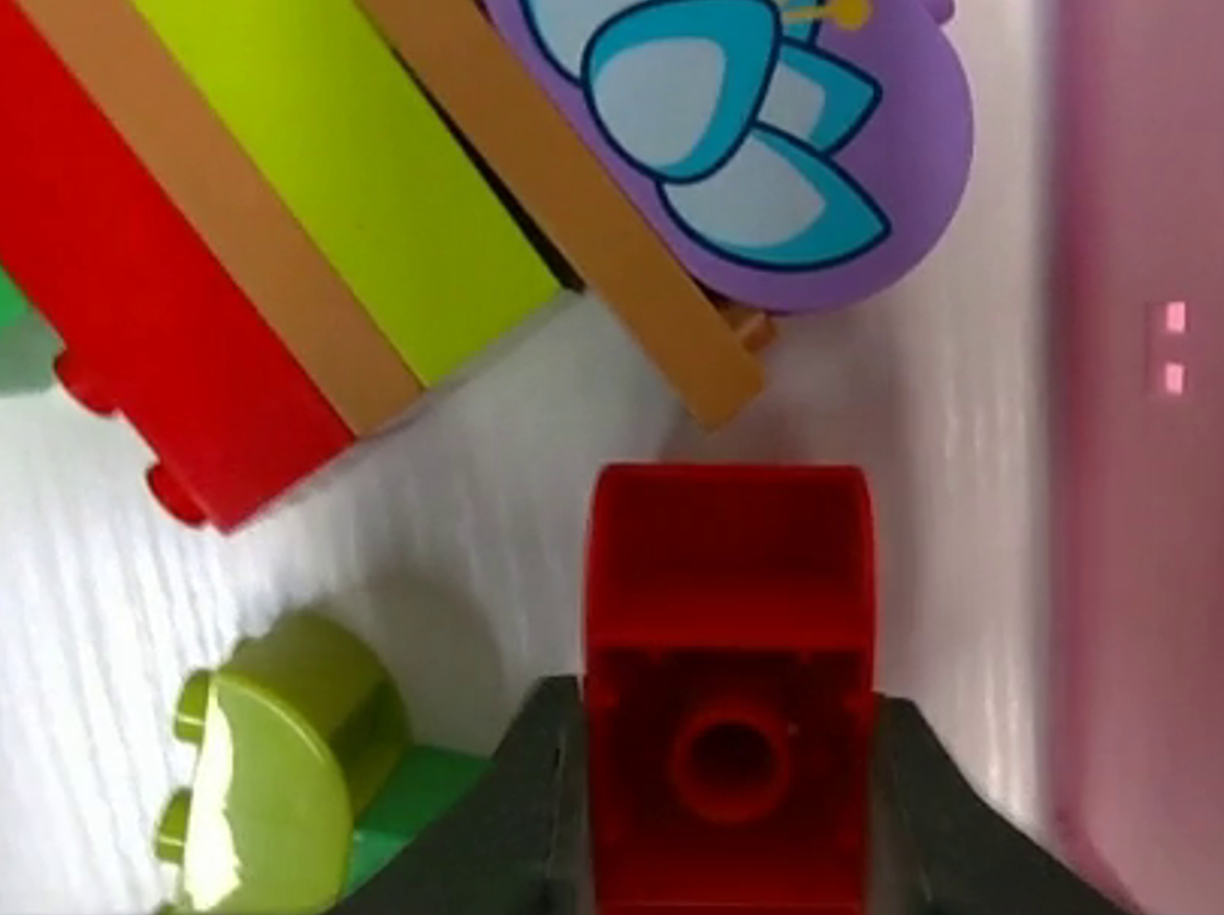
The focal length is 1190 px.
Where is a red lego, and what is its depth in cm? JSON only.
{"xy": [729, 575], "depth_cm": 14.0}
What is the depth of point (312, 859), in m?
0.141
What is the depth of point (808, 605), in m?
0.133
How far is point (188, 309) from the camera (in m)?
0.129
